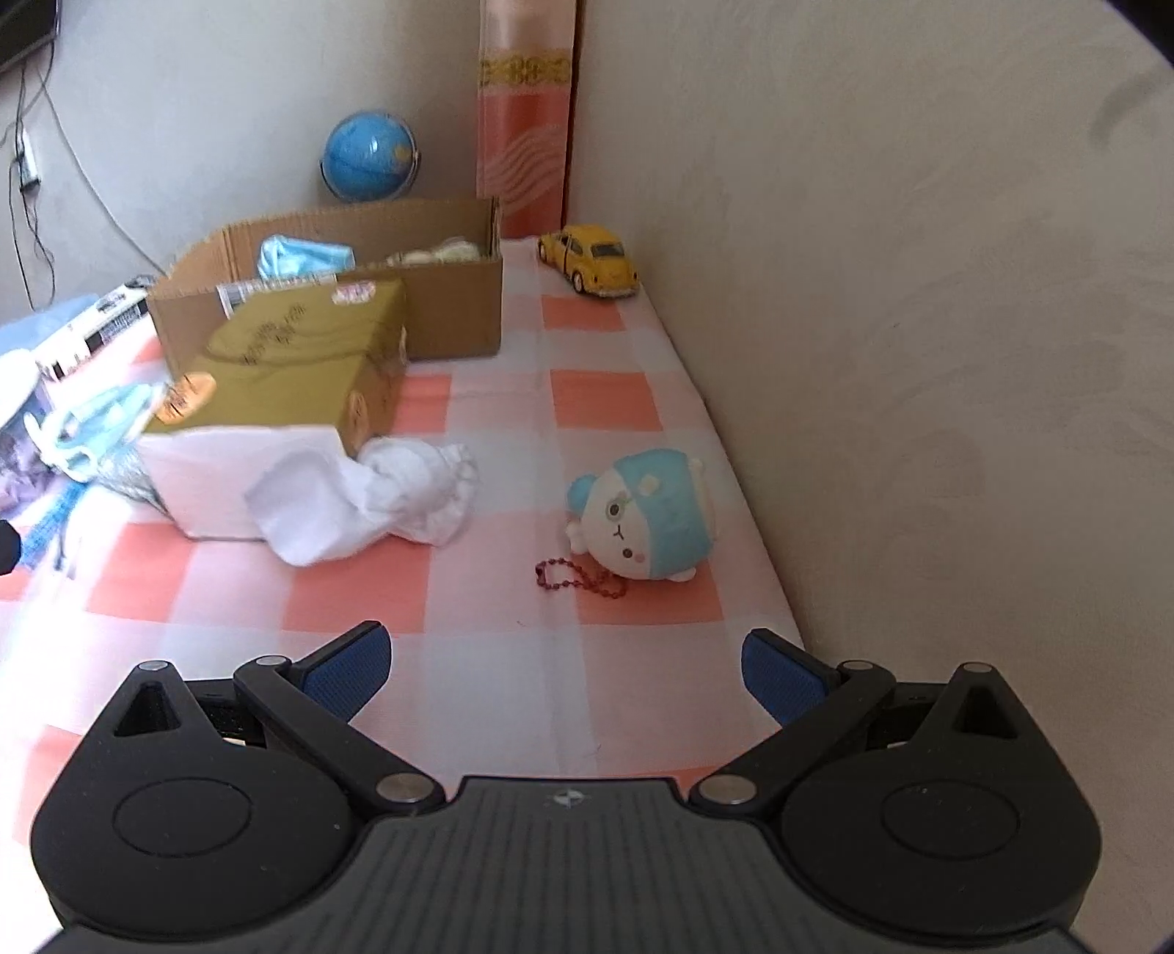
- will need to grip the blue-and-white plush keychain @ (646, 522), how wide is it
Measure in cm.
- Probably around 4.8 cm.
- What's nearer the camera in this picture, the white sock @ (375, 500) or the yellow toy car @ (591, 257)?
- The white sock is nearer the lens.
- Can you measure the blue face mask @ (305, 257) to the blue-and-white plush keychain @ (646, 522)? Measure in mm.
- Around 322 mm, point to point.
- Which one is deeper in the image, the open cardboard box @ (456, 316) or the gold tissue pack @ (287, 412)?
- Looks like the open cardboard box.
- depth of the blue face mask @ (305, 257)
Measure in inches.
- Roughly 13.1 in from the viewpoint.
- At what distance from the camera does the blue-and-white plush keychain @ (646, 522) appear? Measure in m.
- Approximately 0.179 m.
